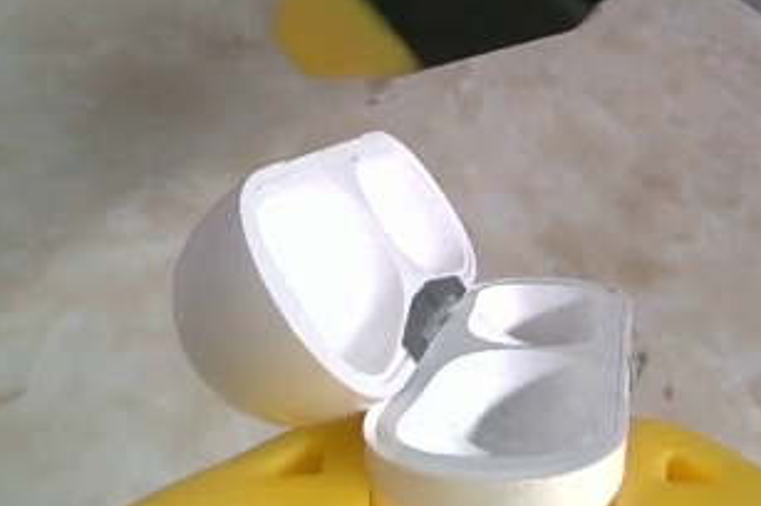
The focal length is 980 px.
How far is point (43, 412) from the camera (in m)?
0.281
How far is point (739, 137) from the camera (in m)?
0.558
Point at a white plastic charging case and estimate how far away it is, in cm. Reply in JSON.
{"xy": [330, 301], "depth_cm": 8.5}
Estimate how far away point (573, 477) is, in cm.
7.0
